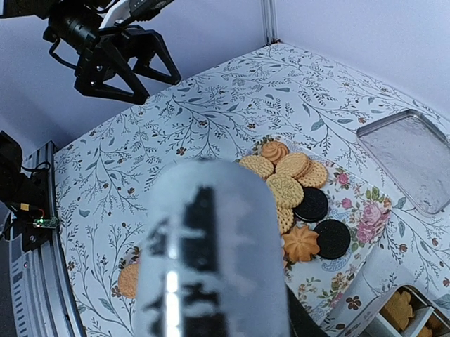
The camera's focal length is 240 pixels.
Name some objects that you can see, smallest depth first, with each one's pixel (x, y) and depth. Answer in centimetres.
- swirl butter cookie: [398, 311], 14.9 cm
- floral tray: [318, 284], 21.8 cm
- round beige cookie: [128, 277], 23.2 cm
- swirl butter cookie: [300, 243], 23.5 cm
- black round cookie: [334, 239], 23.6 cm
- round beige cookie: [285, 216], 26.2 cm
- black round cookie: [313, 208], 26.6 cm
- round beige cookie: [287, 192], 26.9 cm
- round beige cookie: [316, 177], 29.6 cm
- round beige cookie: [292, 164], 30.3 cm
- metal tray: [413, 152], 30.7 cm
- round beige cookie: [259, 165], 31.9 cm
- swirl butter cookie: [274, 151], 33.3 cm

